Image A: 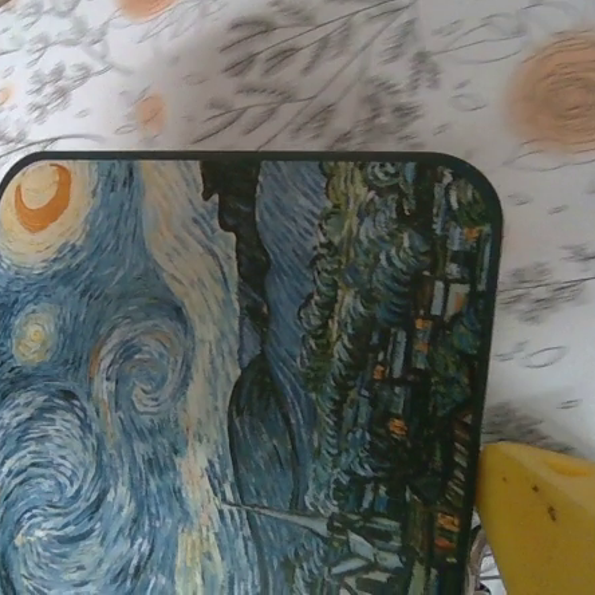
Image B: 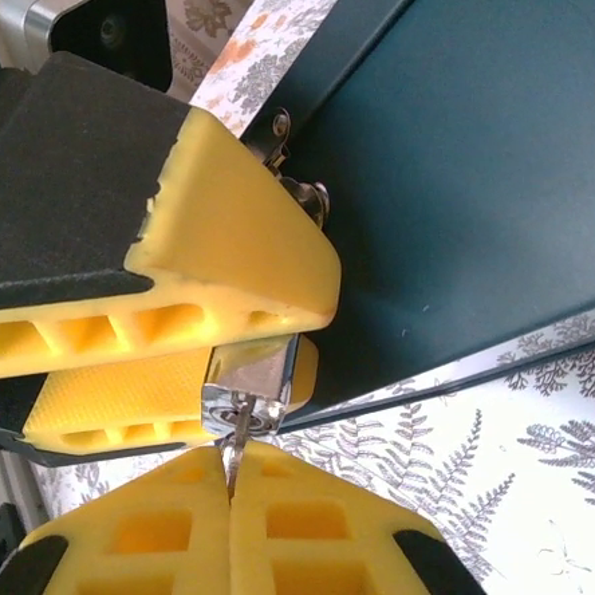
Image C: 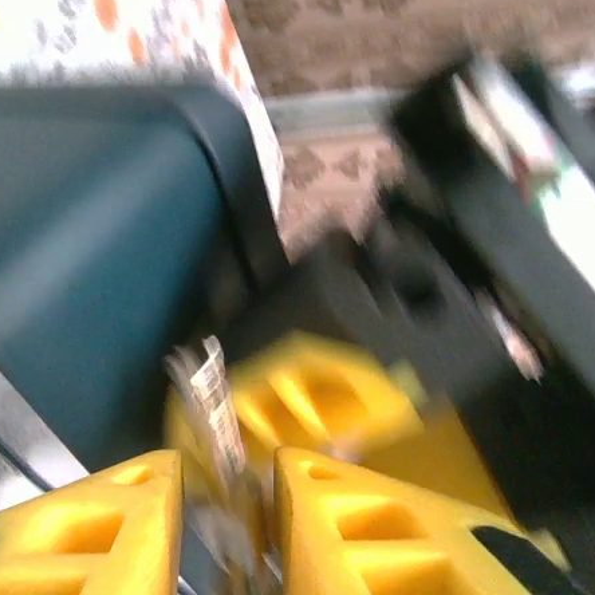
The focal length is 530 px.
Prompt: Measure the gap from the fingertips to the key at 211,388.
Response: 1.6 centimeters

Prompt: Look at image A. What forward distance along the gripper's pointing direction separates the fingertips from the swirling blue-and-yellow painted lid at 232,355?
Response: 2.6 centimeters

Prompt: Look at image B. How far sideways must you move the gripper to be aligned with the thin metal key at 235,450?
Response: Right: 0.1 centimeters

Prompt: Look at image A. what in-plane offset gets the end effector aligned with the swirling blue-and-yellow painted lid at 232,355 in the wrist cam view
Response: Right: 0.1 centimeters; up: 0.8 centimeters

